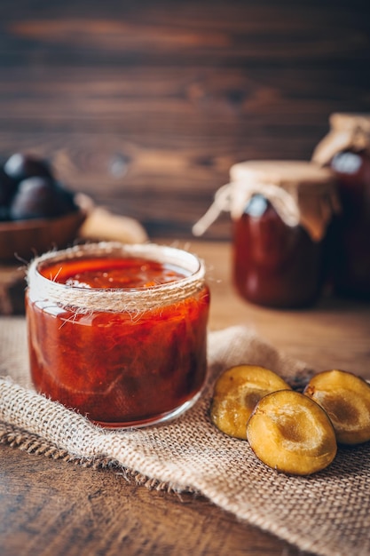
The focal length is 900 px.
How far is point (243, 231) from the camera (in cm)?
63.5
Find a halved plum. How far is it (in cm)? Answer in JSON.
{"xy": [291, 433], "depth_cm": 39.2}
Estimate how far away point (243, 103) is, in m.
0.779
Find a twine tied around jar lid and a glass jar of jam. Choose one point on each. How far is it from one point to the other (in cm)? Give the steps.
Twine tied around jar lid: at (115, 295), depth ≈ 41.1 cm
Glass jar of jam: at (118, 331), depth ≈ 41.2 cm
Offset in the image plane ≈ 1.7 cm
Depth offset = 41.2 - 41.1 = 0.1 cm
Total distance = √(offset in the image plane² + depth offset²) = √(1.7² + 0.1²) = 1.7 cm
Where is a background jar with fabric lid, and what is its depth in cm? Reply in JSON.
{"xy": [277, 228], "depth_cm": 61.6}
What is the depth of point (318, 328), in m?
0.597
